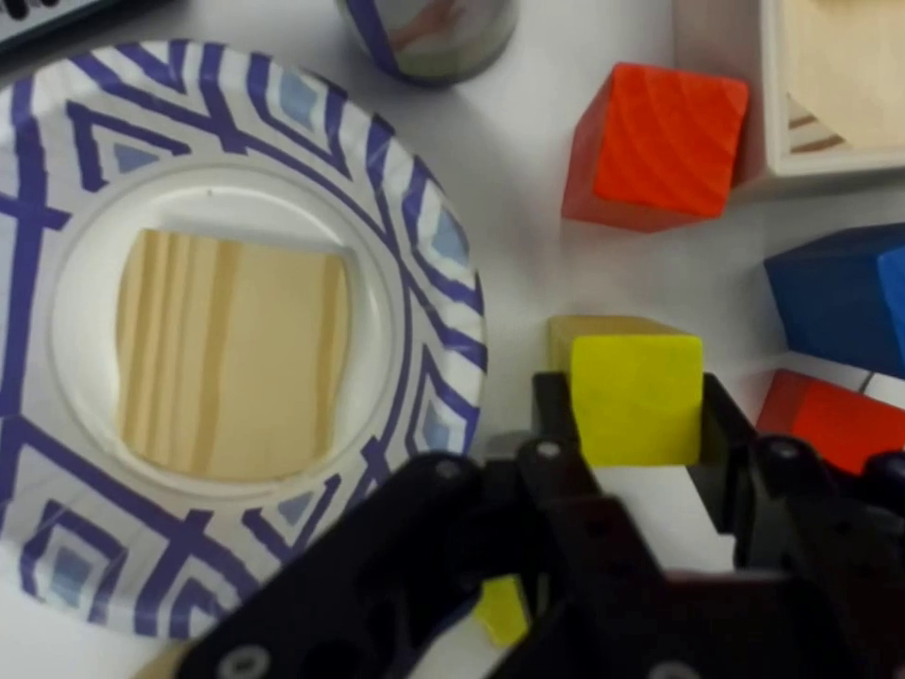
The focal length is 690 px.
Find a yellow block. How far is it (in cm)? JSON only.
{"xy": [636, 400], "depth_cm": 15.5}
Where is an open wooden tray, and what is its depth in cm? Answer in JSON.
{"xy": [887, 160], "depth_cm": 15.5}
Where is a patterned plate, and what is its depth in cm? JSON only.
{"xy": [443, 358], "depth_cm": 17.0}
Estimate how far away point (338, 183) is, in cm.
18.2
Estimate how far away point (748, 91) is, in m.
0.165
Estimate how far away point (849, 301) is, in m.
0.178
